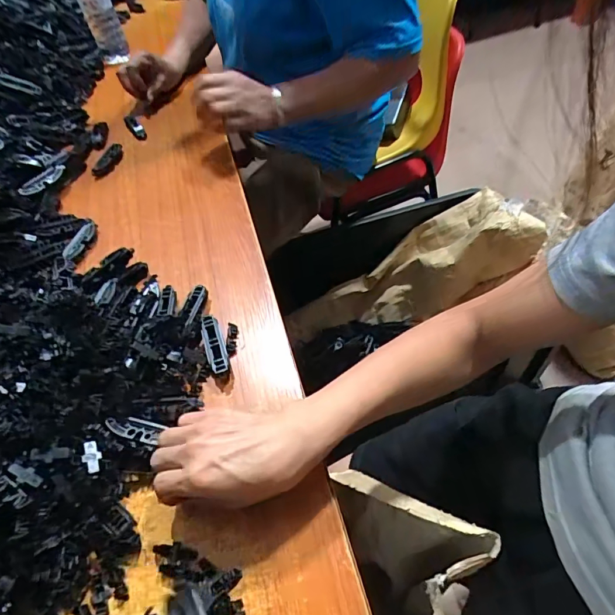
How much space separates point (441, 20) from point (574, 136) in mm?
1955

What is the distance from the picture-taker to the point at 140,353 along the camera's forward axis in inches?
16.32

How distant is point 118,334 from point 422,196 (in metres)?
0.853

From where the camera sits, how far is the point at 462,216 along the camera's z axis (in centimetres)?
98.2

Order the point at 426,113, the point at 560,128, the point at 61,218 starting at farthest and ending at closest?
the point at 560,128 → the point at 426,113 → the point at 61,218

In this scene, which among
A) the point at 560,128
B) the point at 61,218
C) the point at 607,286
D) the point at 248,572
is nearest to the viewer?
the point at 607,286

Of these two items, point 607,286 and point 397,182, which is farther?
point 397,182

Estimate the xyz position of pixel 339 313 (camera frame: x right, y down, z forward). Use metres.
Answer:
(0.083, 0.016, 1.087)

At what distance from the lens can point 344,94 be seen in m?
0.683

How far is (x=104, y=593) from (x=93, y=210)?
1.577 ft

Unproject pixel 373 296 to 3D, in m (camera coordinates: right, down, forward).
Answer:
(0.167, -0.029, 1.080)

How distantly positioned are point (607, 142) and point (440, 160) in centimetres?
33.4

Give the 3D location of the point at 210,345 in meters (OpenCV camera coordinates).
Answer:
(-0.099, 0.039, 0.431)

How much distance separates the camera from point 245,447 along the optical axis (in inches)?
12.14

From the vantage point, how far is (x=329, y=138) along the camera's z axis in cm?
82.2

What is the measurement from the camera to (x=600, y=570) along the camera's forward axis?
30.1 centimetres

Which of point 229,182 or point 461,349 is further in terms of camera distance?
point 229,182

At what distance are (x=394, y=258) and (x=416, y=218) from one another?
10.7 cm

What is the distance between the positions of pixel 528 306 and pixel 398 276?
70.7 centimetres

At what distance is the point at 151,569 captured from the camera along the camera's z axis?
327mm

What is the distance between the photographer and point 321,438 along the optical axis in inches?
12.52

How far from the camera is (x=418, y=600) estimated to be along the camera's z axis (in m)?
0.470

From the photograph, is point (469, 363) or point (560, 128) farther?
point (560, 128)
